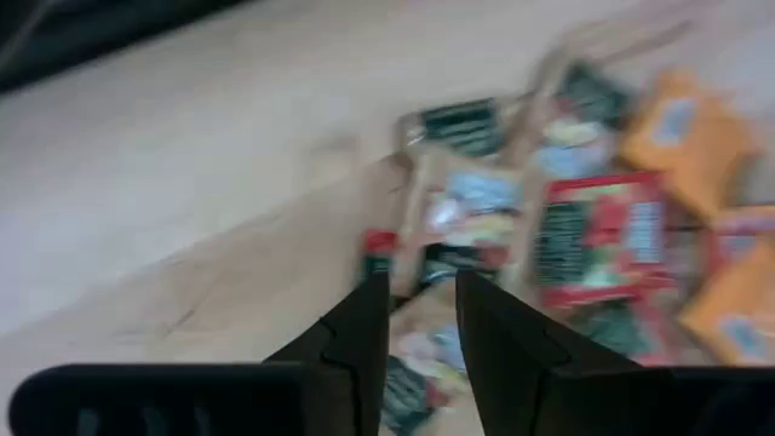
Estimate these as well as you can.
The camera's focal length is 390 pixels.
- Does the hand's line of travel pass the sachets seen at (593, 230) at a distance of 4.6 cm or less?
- no
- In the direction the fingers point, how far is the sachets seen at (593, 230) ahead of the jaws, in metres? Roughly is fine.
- I'd say 0.10 m.
